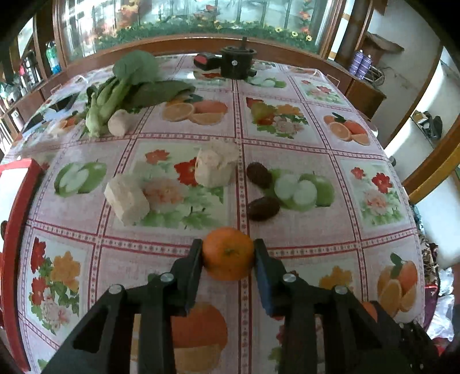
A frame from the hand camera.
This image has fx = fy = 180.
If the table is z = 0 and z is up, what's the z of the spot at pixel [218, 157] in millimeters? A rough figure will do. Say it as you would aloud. Twenty-seven millimetres
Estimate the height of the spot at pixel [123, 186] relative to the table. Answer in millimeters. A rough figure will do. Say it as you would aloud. Twenty-six millimetres
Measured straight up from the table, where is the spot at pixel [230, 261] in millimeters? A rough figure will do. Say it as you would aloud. Twenty-seven millimetres
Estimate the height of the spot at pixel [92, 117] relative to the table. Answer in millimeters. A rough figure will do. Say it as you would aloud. Thirty millimetres
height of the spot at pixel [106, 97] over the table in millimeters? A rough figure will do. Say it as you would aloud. Thirty-three millimetres
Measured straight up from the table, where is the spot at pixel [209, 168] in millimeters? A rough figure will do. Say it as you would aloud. Twenty-two millimetres
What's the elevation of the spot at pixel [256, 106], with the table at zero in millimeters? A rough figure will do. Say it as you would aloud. Zero millimetres
